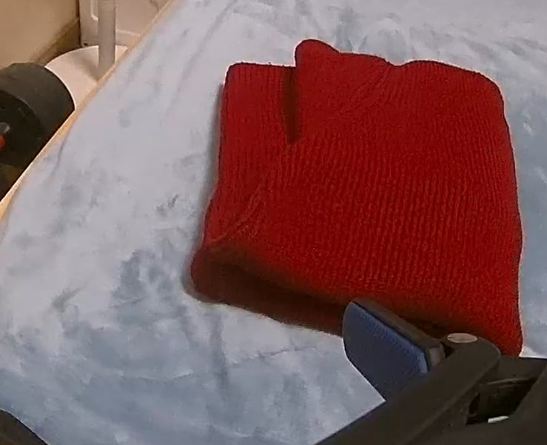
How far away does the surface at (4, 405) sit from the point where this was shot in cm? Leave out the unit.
28.7
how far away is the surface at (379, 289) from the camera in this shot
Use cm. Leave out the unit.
35.1
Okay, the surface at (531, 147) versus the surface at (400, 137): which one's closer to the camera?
surface at (400, 137)
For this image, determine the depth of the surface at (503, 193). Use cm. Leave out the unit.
41.8
